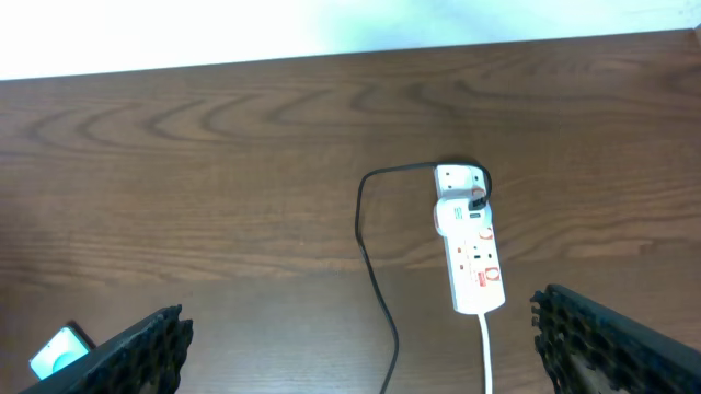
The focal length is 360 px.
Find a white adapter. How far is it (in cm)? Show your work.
Pixel: (463, 220)
Opposite edges: (457, 165), (476, 313)
Apparent size = √((476 − 457)² + (313 − 165)²) = 149 px
Real size ≈ 20.1 cm
Depth = focal length × real size / apparent size = 360 × 20.1 / 149 = 48.6 cm
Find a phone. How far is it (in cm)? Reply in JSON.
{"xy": [67, 348], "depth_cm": 48.4}
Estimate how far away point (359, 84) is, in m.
0.575
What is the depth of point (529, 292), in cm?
48.6
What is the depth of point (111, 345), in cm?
7.5
